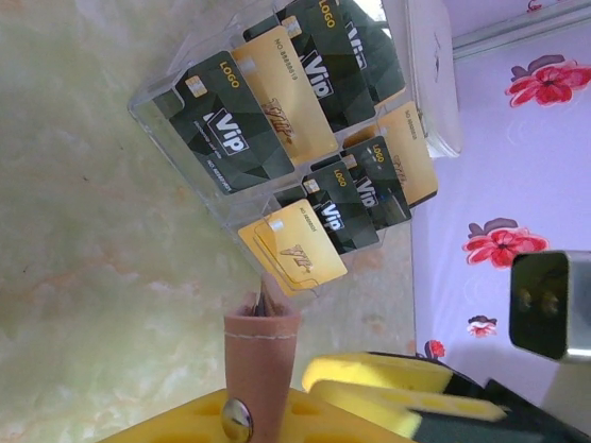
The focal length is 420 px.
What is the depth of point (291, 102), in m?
0.251
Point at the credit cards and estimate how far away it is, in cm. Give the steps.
Location: (293, 117)
Edge pixels: (254, 27), (310, 161)
Span in the image = √((310 − 254)² + (161 − 27)²) = 145 px
True span ≈ 8.8 cm
Distance = focal length × true span / span in the image = 420 × 8.8 / 145 = 25.5 cm
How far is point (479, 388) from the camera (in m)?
0.180
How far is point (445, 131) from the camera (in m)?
0.542
